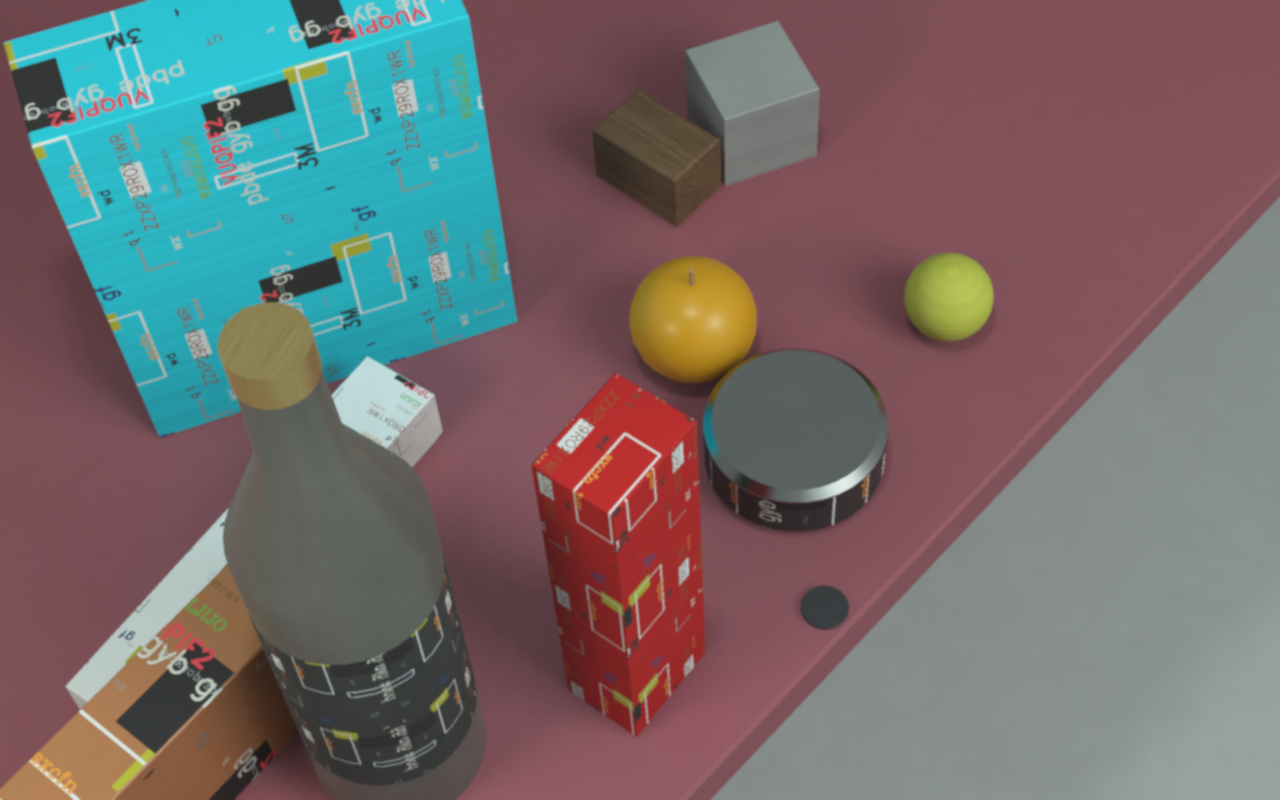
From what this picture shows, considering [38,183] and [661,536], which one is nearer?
[661,536]

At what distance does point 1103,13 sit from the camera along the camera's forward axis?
111.5cm

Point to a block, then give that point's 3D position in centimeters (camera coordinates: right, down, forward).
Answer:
(657, 157), at (0.9, -12.2, 102.1)

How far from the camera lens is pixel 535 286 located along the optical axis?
102.7cm

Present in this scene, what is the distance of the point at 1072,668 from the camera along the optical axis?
1794 millimetres

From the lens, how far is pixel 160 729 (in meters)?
0.809

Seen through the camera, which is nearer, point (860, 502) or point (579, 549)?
point (579, 549)

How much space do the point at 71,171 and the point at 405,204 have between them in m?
0.154

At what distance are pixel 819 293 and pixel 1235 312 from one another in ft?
3.616

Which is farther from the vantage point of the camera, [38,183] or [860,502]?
[38,183]

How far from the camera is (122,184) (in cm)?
84.2

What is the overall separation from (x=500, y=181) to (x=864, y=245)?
194 mm

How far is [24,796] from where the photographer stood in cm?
79.5

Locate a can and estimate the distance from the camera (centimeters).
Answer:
[795,439], 92.8 centimeters

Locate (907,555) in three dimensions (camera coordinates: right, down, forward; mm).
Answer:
(122, 71, 931)

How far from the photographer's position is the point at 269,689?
0.851 metres

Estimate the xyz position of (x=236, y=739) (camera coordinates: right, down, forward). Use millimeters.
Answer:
(-169, 142, 850)

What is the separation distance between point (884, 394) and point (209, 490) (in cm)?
32.6

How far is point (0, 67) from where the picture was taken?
3.703 ft
